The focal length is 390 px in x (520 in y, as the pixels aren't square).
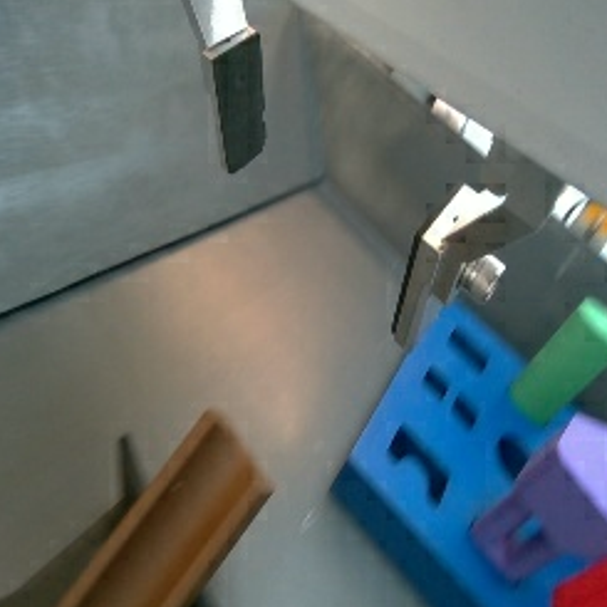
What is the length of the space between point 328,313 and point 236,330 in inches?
4.47

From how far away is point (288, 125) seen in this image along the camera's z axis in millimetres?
556

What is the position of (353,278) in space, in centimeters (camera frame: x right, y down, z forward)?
(6.4, -2.4, 50.5)

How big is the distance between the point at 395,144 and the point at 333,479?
35.7 centimetres

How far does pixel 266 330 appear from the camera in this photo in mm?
414

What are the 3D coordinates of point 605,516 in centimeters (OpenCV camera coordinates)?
(17.3, 9.1, 22.1)

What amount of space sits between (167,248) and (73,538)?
238mm

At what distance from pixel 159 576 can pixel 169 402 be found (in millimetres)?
143

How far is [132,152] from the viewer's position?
40.2 centimetres

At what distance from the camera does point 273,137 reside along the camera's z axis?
1.759 feet

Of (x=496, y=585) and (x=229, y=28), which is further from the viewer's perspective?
(x=496, y=585)

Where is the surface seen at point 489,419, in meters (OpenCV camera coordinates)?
(0.180, 0.085, 0.375)

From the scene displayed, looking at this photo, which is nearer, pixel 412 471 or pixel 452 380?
pixel 412 471

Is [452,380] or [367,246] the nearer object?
[452,380]

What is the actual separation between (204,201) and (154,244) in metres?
0.074

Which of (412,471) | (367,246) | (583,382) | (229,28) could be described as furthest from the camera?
(367,246)

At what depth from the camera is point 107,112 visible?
0.386 meters

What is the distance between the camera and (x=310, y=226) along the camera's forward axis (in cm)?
53.5

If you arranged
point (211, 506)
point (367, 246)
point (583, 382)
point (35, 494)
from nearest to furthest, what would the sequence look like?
point (211, 506), point (35, 494), point (583, 382), point (367, 246)

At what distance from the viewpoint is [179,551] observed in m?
0.210

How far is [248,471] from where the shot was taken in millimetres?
215

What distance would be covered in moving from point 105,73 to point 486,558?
1.569ft

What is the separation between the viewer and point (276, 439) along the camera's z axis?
0.351m
